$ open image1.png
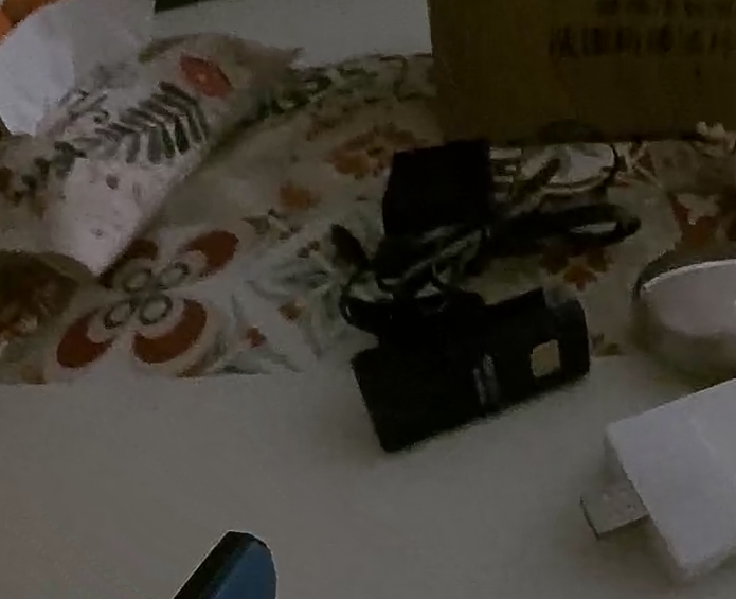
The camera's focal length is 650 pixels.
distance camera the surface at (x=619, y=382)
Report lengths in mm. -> 193 mm
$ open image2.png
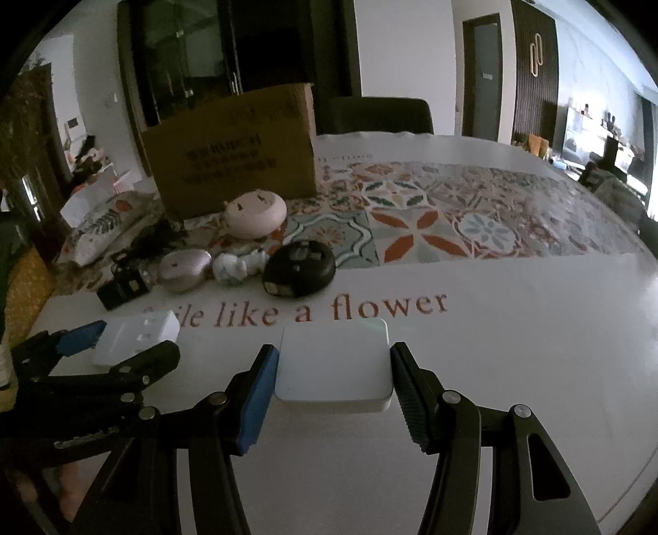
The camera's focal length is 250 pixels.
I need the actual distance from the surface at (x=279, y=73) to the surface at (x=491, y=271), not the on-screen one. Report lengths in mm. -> 1671 mm
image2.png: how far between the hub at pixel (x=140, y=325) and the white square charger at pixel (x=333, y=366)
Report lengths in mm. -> 137 mm
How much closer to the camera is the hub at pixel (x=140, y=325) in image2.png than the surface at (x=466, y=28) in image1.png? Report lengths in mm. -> 130 mm
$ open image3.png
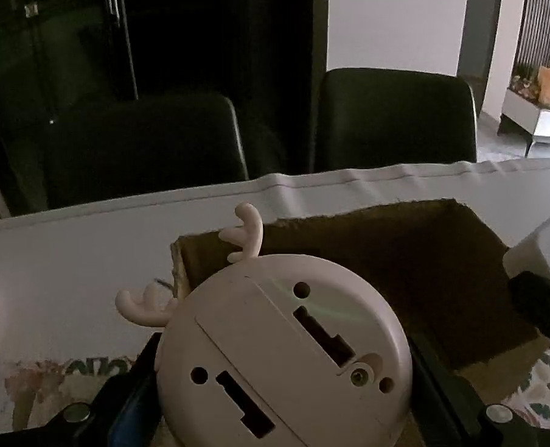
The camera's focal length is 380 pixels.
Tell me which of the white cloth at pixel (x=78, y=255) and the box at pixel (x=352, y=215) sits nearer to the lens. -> The box
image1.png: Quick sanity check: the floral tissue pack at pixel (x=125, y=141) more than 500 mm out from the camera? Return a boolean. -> False
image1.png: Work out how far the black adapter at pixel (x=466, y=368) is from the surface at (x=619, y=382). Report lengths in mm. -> 53 mm
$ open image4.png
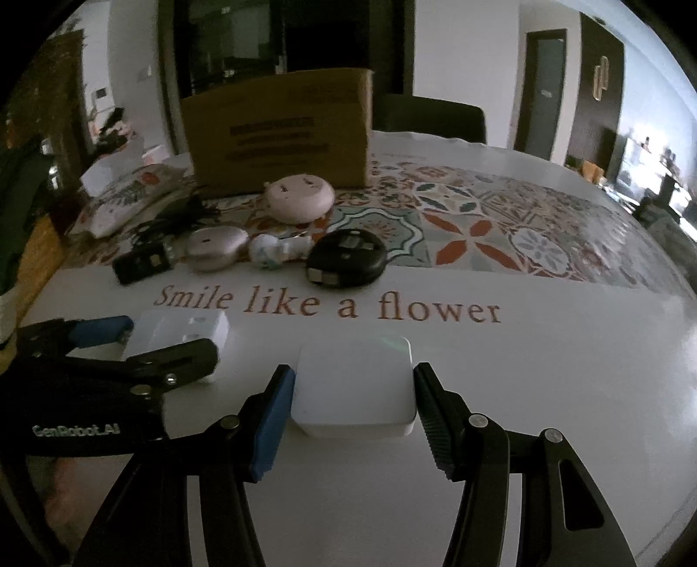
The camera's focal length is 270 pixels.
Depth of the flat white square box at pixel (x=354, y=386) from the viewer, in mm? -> 106 mm
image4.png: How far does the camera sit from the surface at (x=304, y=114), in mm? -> 237 mm
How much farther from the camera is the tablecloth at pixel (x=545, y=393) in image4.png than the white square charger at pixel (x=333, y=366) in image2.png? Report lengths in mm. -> 21 mm
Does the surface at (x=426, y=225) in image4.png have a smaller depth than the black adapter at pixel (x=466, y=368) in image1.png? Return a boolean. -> False
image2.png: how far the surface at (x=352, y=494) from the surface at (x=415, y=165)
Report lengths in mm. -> 461 mm
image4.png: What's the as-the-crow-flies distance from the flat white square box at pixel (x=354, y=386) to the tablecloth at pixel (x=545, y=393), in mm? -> 121 mm
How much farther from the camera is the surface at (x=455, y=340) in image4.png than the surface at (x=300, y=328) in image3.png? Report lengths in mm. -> 72 mm
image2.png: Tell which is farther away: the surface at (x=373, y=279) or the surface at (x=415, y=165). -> The surface at (x=415, y=165)
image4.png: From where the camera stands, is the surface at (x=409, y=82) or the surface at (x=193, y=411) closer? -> The surface at (x=193, y=411)
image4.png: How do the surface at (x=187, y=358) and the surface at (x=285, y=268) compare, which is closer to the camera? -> The surface at (x=187, y=358)
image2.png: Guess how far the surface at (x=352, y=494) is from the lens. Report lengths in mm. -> 95 mm
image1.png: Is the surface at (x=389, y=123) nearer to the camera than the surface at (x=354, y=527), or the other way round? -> The surface at (x=354, y=527)
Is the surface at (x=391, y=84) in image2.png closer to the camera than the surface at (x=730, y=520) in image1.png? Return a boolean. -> False
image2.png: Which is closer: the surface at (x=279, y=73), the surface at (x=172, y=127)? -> The surface at (x=172, y=127)
